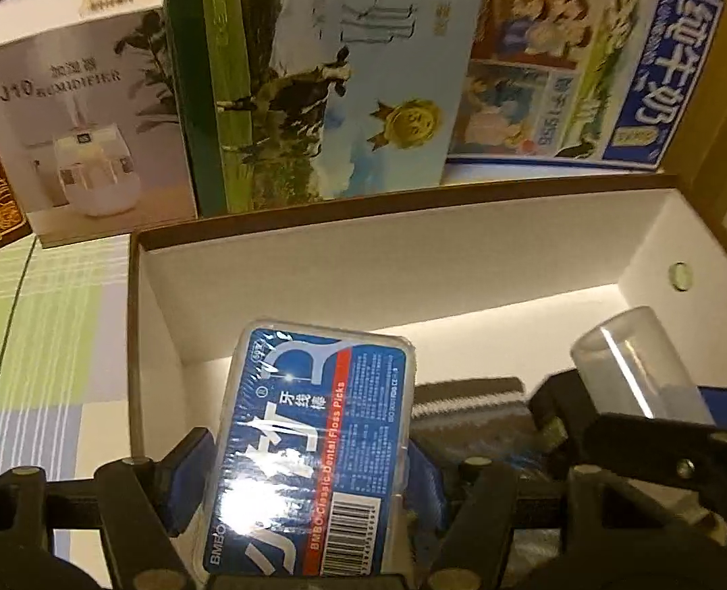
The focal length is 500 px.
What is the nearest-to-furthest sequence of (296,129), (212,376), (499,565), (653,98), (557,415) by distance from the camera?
1. (499,565)
2. (557,415)
3. (212,376)
4. (296,129)
5. (653,98)

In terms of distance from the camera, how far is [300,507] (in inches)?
4.86

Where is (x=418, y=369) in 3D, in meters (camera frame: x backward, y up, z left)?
(-0.311, -0.046, -0.034)

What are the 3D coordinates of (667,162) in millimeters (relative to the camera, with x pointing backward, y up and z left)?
(-650, 204, -468)

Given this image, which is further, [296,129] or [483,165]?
[483,165]

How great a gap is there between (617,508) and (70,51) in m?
0.324

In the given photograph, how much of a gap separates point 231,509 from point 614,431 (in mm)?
109

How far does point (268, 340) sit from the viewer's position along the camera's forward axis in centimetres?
14.3

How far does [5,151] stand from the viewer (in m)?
0.265

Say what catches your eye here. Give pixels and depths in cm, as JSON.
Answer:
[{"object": "box", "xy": [455, 265], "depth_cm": 29.1}, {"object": "floss pick case", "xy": [313, 448], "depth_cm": 13.1}]

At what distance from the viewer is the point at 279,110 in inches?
12.55

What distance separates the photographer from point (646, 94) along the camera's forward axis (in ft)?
1.341

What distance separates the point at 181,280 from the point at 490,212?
16.4 centimetres

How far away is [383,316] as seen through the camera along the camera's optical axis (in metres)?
0.312

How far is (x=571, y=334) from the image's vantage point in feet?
1.118

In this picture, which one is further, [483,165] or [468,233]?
[483,165]

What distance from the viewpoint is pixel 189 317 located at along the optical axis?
0.851 ft

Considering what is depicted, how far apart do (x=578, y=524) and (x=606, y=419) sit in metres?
0.068
